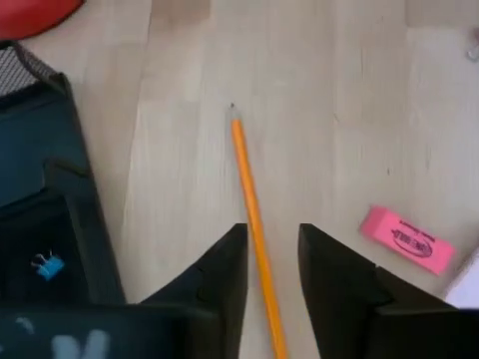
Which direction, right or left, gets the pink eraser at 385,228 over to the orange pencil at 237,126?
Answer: left
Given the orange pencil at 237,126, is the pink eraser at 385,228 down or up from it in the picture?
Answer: down
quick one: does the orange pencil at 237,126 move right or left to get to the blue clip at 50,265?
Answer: left
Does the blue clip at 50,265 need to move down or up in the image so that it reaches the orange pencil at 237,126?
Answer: up
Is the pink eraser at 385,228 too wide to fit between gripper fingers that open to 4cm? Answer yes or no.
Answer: No
